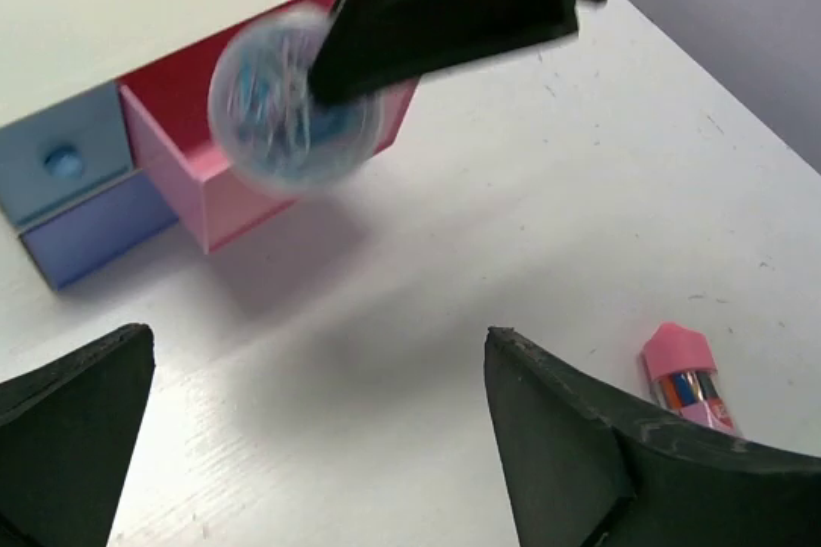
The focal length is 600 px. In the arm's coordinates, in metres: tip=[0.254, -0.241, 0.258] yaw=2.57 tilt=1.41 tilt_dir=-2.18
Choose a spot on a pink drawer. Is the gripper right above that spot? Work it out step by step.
Pink drawer: pixel (164, 96)
Spot straight below the gripper: (250, 497)
Error right in the image ≈ -0.069 m
Error up in the image ≈ 0.185 m
Image right, in the arm's axes = (cos(yaw), sin(yaw)) = (cos(2.57), sin(2.57)) = (-0.841, 0.541)
Image up, in the arm's axes = (-sin(yaw), cos(yaw)) = (-0.541, -0.841)
Move = error right × image right + error up × image up = -0.069 × (-0.841, 0.541) + 0.185 × (-0.541, -0.841) = (-0.042, -0.193) m
Goal = tip + move = (0.254, -0.241) + (-0.042, -0.193) = (0.212, -0.434) m
Length of the move = √((-0.042)² + (-0.193)²) = 0.198 m
Lined up (within 0.02 m)? 0.198 ≥ 0.02, so no
